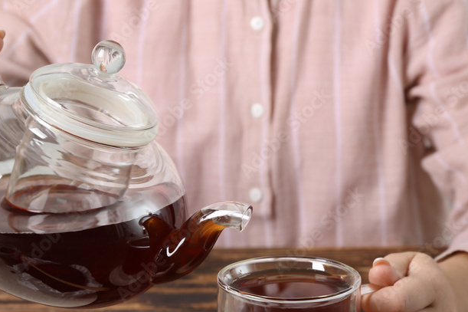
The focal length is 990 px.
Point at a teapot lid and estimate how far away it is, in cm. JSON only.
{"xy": [93, 100], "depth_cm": 58.9}
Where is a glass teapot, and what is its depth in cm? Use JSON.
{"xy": [63, 186], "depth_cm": 57.8}
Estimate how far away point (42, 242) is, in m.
0.566
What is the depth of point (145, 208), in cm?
59.0
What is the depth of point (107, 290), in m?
0.602
